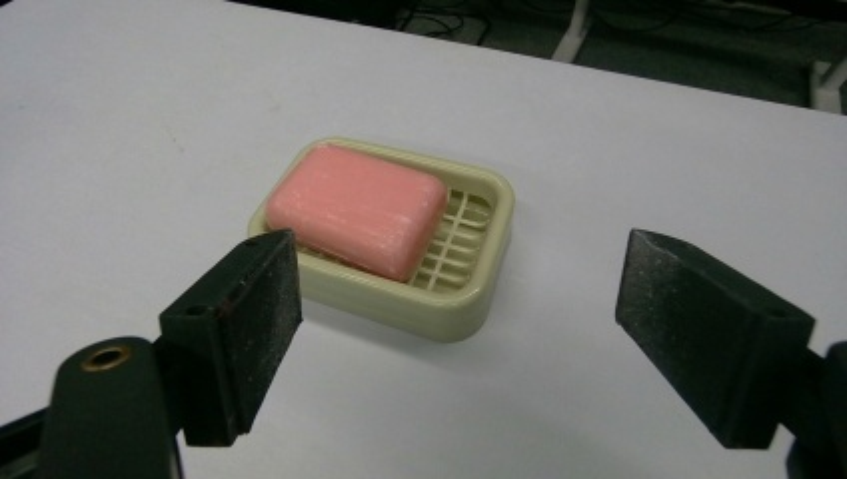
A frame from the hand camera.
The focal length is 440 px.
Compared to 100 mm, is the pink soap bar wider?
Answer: no
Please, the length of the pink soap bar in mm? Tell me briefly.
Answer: Looks like 77 mm.
